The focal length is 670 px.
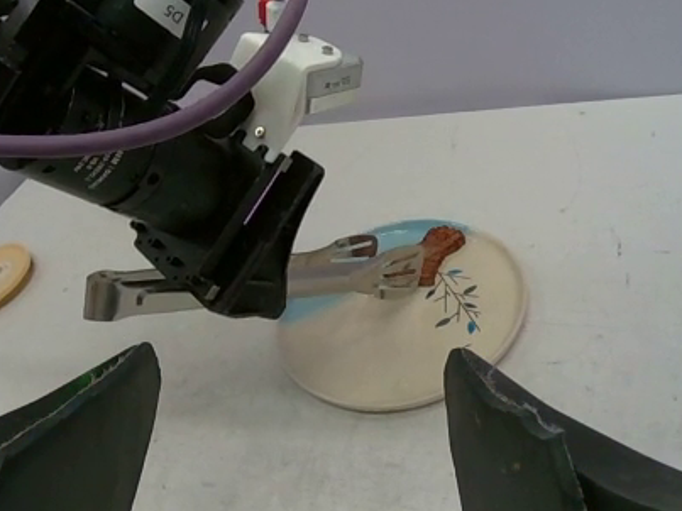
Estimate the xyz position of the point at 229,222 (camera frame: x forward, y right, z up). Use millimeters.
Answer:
(350, -59, 17)

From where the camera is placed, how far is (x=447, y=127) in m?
0.748

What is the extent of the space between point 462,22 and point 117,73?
1.661 feet

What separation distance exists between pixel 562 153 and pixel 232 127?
16.39 inches

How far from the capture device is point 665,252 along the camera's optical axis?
51.9 cm

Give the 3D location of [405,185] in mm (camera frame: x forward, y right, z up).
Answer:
(688, 66, 71)

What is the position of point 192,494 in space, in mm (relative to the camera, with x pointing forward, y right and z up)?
(474, -109, -175)

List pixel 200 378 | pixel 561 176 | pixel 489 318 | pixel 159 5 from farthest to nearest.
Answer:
pixel 561 176
pixel 200 378
pixel 489 318
pixel 159 5

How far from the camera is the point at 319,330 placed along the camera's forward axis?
55.4 centimetres

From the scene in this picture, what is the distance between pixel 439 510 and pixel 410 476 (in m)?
0.032

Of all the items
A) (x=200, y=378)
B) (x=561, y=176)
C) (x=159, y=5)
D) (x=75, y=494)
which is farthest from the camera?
(x=561, y=176)

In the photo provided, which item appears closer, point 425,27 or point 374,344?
point 374,344

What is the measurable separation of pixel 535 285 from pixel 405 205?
175 millimetres

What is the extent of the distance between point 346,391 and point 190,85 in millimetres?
268

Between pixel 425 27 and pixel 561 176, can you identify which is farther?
pixel 425 27

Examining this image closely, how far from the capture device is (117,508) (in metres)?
0.120

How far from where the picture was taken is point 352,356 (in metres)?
0.521

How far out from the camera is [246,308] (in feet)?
1.308

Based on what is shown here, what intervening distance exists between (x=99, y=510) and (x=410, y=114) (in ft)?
2.387

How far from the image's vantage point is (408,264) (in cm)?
54.0

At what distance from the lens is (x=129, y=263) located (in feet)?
2.401

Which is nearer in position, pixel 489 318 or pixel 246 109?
pixel 246 109

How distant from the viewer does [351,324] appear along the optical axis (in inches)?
21.62
